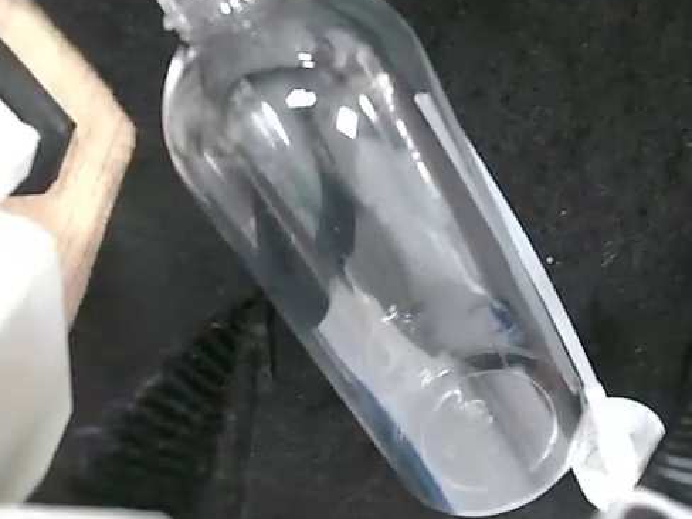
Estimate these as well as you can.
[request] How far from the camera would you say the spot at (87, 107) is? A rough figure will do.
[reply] Close to 12 cm.
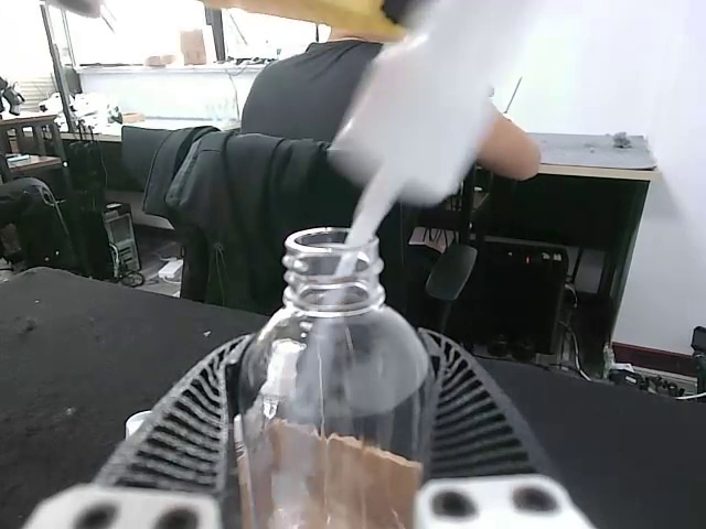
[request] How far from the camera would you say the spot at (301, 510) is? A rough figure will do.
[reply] Close to 11 cm.
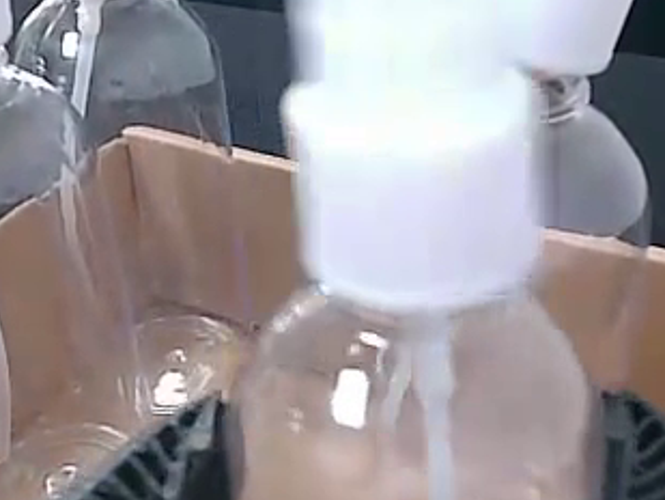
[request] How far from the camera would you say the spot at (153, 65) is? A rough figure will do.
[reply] Close to 19 cm.
